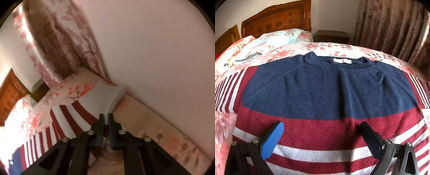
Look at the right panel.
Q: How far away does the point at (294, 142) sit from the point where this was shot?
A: roughly 9.2 centimetres
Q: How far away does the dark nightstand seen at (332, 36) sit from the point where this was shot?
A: roughly 116.1 centimetres
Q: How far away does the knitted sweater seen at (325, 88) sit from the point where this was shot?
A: roughly 15.0 centimetres
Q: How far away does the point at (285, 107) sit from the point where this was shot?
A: roughly 12.5 centimetres
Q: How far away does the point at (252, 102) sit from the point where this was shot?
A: roughly 12.4 centimetres
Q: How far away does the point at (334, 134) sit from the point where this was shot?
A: roughly 10.1 centimetres
